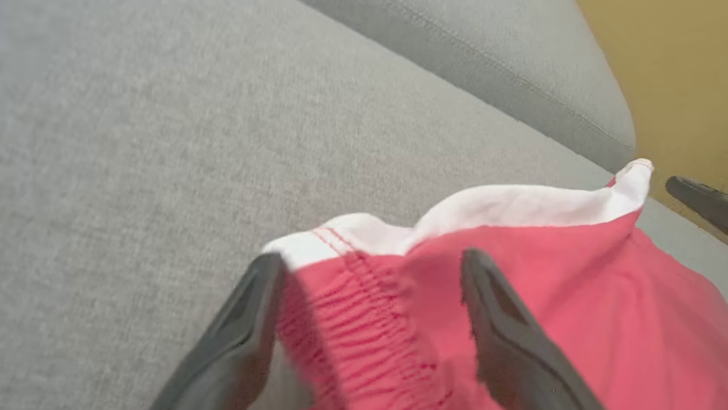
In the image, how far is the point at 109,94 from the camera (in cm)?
16.1

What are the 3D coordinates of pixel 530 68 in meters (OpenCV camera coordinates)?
(0.200, -0.164, 0.551)

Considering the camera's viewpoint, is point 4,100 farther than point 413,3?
No

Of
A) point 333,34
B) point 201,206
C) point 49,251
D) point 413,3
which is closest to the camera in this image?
point 49,251

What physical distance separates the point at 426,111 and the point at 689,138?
572 millimetres

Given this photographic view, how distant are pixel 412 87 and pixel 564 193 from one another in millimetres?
113

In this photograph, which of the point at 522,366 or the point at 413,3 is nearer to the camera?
the point at 522,366

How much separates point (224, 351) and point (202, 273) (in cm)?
6.9

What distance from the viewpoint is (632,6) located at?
0.83 metres

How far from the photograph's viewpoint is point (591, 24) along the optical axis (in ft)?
2.98

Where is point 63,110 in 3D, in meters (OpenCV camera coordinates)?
(-0.097, -0.031, 0.149)

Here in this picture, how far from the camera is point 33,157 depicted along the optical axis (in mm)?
135

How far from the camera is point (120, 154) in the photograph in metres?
0.15

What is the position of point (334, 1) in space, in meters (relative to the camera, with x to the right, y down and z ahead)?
(-0.029, -0.204, 0.465)

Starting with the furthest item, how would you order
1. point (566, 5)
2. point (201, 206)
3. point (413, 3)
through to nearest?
point (566, 5)
point (413, 3)
point (201, 206)

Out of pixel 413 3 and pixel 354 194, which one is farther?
pixel 413 3

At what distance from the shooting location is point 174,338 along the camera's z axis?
0.411 feet

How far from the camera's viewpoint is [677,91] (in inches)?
27.13

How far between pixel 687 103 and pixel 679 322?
1.875 ft

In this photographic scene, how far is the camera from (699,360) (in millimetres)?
228

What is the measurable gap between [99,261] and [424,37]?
43.9cm

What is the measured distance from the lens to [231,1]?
0.24m
